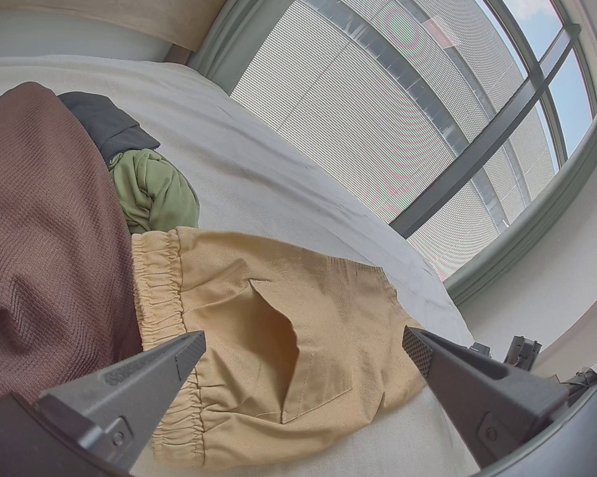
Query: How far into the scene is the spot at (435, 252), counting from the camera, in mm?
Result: 1483 mm
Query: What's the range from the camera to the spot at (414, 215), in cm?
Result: 132.4 cm
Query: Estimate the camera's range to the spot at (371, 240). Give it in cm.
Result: 71.3 cm
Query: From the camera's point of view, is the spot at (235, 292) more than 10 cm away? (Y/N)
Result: Y
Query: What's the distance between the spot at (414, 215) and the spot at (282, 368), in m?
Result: 1.449 m
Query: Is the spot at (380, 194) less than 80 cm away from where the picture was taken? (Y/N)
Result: N
